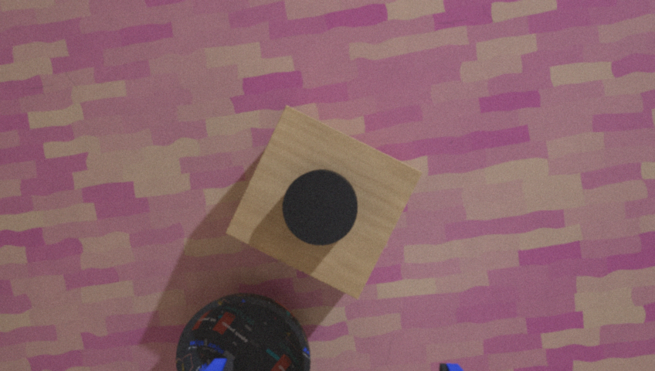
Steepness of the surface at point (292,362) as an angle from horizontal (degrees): 47°
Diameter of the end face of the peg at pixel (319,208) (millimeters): 51 mm
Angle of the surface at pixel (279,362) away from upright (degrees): 89°
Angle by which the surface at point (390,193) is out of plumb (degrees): 90°
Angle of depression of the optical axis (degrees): 84°
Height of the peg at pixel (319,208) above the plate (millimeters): 19 mm
